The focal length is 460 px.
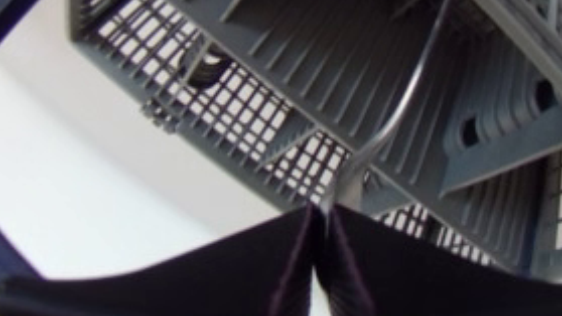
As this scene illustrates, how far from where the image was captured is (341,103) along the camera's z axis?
0.504 feet

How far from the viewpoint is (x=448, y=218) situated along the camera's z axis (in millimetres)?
165

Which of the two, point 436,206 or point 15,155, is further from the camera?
point 15,155

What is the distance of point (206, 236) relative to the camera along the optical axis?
69.3 centimetres

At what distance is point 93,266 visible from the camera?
0.609m

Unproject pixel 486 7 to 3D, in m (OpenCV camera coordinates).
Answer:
(0.047, -0.034, 0.093)

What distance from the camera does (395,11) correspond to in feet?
0.572

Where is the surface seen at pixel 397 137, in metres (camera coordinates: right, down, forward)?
(0.042, -0.007, 0.163)

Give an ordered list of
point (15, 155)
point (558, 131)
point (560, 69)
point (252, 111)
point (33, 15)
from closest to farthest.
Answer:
point (560, 69), point (558, 131), point (252, 111), point (33, 15), point (15, 155)

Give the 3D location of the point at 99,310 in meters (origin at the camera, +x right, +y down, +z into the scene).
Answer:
(-0.019, 0.017, 0.044)

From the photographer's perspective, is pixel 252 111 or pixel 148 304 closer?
pixel 148 304

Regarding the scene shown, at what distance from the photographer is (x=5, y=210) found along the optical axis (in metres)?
0.578

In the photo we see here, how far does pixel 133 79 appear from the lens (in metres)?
0.196

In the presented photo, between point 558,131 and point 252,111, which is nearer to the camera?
point 558,131

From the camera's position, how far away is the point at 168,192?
644mm

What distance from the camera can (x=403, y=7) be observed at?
17.1cm

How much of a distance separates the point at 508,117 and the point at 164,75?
14.8cm

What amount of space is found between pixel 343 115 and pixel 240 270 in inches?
3.81

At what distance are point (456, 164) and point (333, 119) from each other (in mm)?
54

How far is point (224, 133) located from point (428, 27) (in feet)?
0.337

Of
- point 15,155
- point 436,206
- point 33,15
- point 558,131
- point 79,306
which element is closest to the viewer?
point 79,306

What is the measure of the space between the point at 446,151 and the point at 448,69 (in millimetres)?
37

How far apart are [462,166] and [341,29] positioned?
6.9cm
